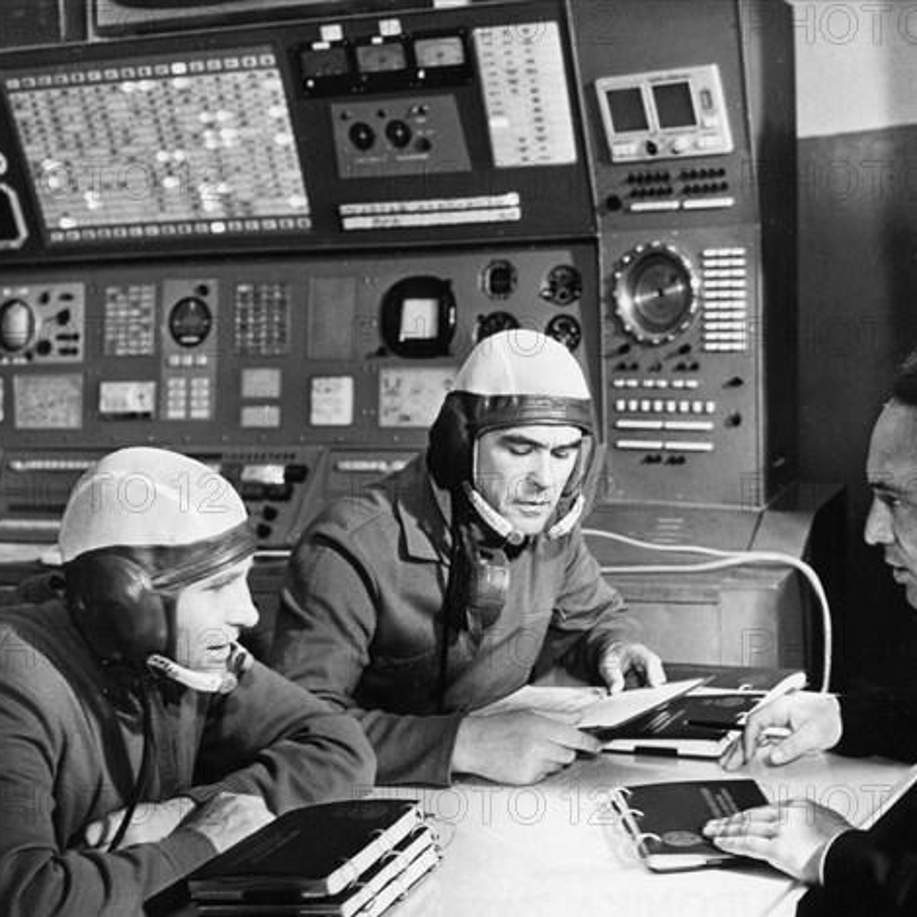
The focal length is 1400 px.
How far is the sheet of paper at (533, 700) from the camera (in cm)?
210.7
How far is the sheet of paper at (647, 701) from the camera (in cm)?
202.0
